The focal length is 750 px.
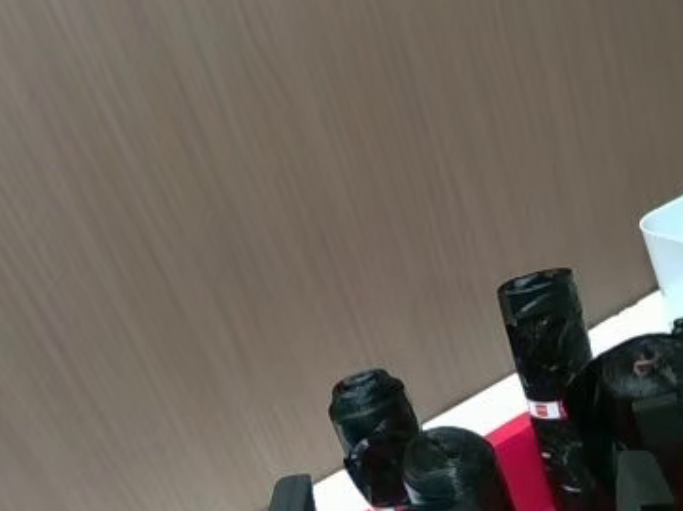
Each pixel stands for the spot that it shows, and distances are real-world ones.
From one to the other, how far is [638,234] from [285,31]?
0.38 m

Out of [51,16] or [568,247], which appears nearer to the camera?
[51,16]

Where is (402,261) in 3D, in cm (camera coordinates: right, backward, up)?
(5.0, -59.9, -0.4)

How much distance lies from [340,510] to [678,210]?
1.171 ft

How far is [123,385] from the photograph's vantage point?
54.5cm

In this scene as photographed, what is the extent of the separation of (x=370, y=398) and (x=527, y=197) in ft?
1.02

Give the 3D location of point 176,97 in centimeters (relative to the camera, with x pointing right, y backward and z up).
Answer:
(-11.0, -51.8, 10.7)

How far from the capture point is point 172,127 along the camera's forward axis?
1.709 ft

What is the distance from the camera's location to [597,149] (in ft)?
2.10

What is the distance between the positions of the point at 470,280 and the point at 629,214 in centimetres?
17.4

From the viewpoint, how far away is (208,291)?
21.71 inches

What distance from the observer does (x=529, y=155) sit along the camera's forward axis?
24.36 inches

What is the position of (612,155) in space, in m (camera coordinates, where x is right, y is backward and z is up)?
(0.245, -0.648, 0.091)

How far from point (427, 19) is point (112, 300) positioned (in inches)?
12.12

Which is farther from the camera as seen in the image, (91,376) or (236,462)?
(236,462)

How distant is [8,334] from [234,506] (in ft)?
0.69

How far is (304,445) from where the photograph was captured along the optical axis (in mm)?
602

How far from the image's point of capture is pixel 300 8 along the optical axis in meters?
0.53

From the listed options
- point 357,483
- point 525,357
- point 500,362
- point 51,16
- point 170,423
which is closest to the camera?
point 357,483

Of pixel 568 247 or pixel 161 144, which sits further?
pixel 568 247

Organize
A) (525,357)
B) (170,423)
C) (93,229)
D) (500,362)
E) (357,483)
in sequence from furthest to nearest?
(500,362), (170,423), (93,229), (525,357), (357,483)

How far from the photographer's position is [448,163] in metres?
0.59

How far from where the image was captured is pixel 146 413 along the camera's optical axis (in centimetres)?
55.4
